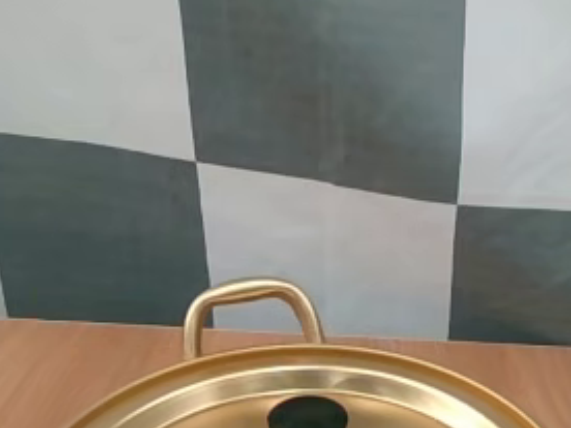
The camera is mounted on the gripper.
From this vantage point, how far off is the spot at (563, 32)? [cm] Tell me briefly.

Roughly 42.1 centimetres from the viewpoint.

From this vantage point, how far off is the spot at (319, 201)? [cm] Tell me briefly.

Roughly 46.8 centimetres from the viewpoint.

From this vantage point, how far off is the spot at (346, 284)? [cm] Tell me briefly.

Roughly 47.8 centimetres from the viewpoint.

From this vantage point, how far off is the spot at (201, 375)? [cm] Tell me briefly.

Roughly 29.0 centimetres from the viewpoint.

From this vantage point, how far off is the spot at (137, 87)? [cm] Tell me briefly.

Roughly 48.6 centimetres from the viewpoint.

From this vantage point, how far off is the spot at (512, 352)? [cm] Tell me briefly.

Roughly 43.5 centimetres from the viewpoint.

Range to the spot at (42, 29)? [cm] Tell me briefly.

49.5 centimetres or so.

